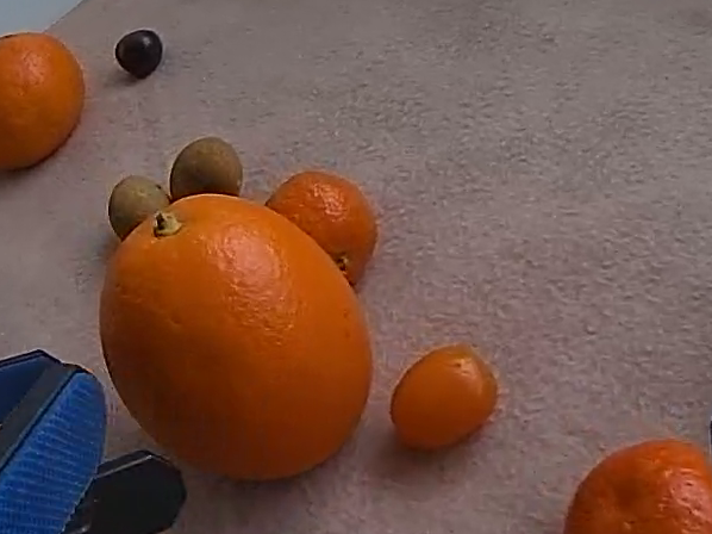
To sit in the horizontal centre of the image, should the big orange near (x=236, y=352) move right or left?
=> Right.
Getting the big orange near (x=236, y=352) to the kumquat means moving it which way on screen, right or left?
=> Right.
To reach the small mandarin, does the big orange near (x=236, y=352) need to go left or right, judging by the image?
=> Right.
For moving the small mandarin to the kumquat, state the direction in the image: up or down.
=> Up.
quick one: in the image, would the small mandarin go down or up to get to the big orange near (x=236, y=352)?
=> Up.
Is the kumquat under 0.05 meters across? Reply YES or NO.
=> YES.
